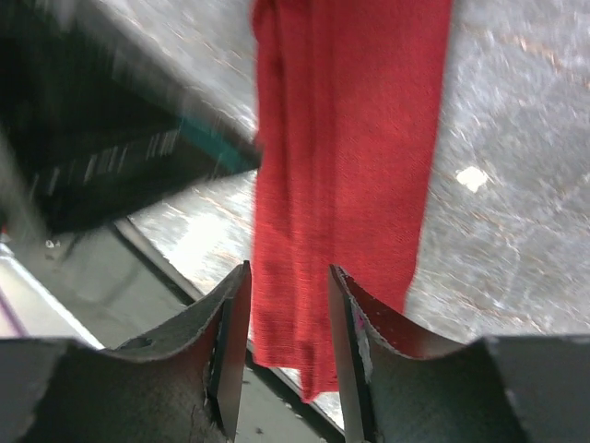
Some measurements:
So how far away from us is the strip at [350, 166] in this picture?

It's roughly 17.9 centimetres from the lens.

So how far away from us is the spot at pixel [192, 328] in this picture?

It's roughly 8.5 centimetres from the lens.

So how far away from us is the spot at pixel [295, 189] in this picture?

It's roughly 19.1 centimetres from the lens.

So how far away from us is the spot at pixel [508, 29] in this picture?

It's roughly 15.7 centimetres from the lens.

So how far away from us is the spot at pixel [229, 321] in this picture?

It's roughly 9.4 centimetres from the lens.

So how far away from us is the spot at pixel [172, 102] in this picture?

It's roughly 11.1 centimetres from the lens.

